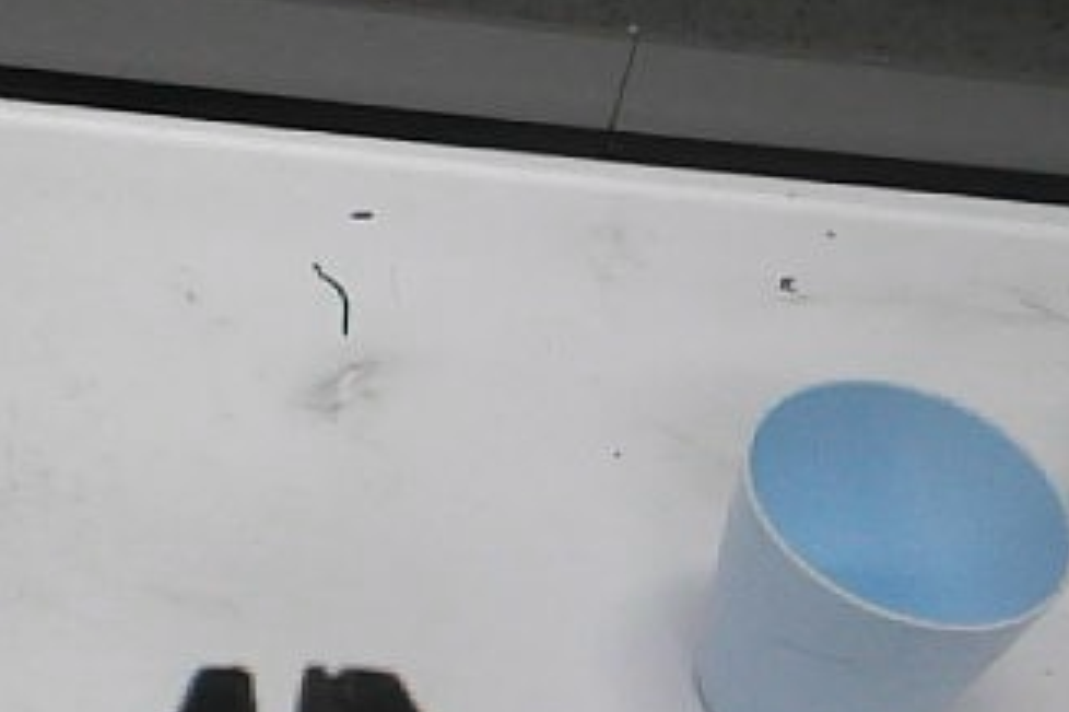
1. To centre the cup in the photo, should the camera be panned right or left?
right
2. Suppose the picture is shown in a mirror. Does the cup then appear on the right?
no
